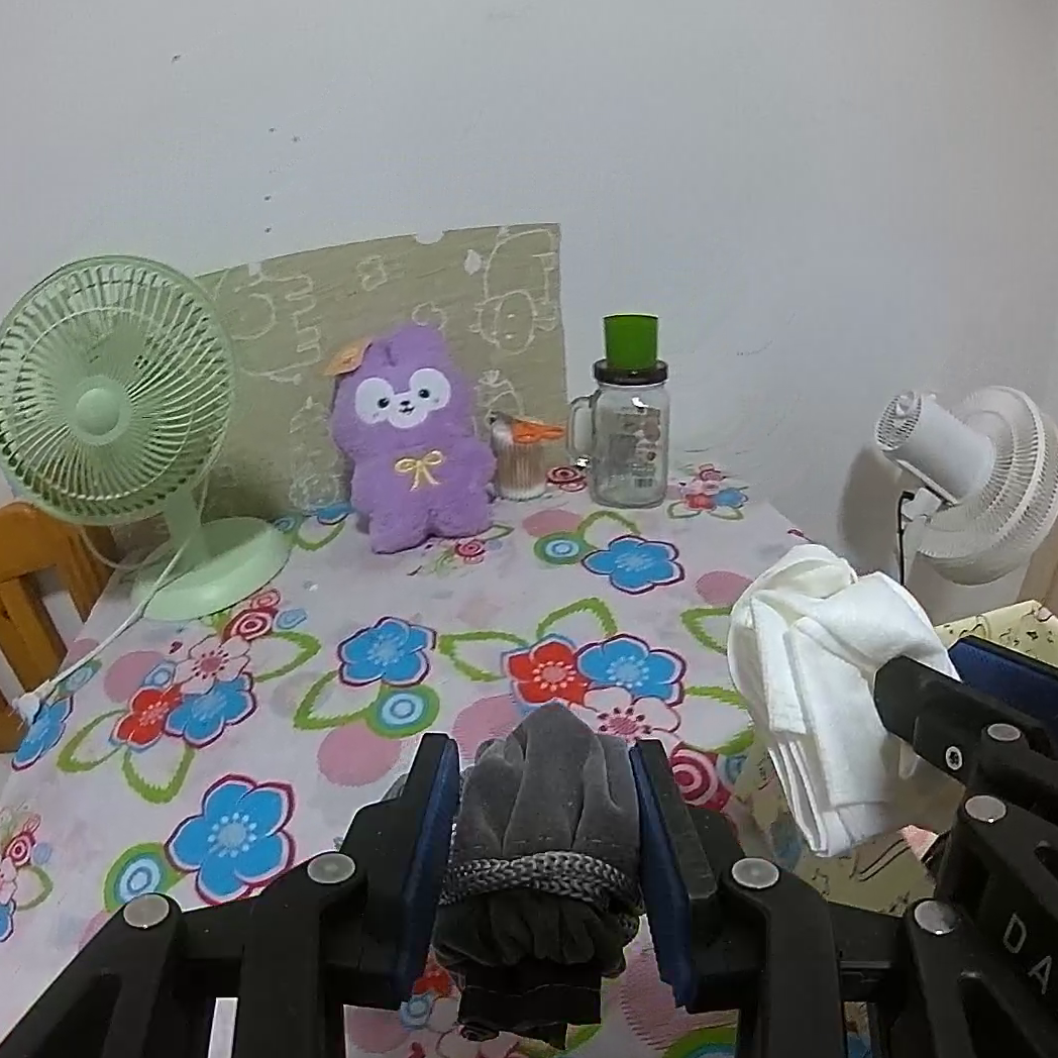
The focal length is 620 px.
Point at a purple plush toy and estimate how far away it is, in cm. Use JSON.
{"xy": [412, 447], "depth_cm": 54.4}
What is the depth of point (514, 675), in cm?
41.4
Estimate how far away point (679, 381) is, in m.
0.705
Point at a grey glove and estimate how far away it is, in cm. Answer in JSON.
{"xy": [540, 836], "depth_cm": 9.8}
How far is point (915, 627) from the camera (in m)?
0.130
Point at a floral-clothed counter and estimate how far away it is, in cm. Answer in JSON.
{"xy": [367, 695], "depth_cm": 40.7}
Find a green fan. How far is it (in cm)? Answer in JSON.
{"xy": [111, 411], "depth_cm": 35.3}
